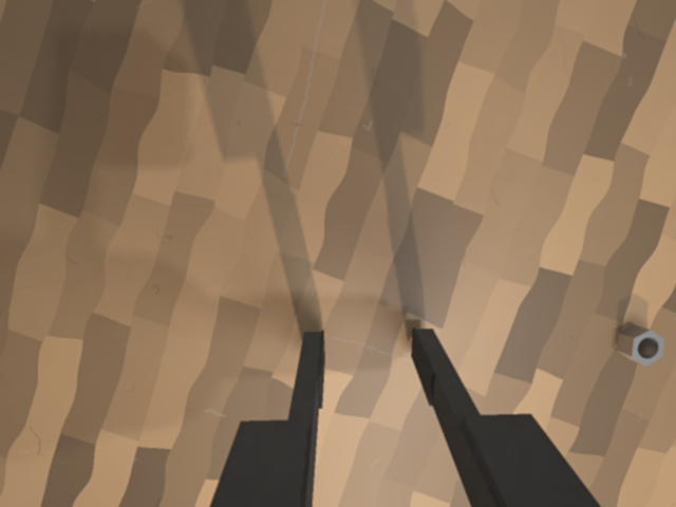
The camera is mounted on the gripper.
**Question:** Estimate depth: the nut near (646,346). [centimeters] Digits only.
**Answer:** 13.1

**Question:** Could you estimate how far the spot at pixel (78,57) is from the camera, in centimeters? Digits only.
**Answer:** 11.2

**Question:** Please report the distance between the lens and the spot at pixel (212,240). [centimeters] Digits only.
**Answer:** 12.0

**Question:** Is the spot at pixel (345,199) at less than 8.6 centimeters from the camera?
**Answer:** No

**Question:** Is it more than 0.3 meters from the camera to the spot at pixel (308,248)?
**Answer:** No

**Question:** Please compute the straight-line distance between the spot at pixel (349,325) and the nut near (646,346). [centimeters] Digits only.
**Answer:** 12.3

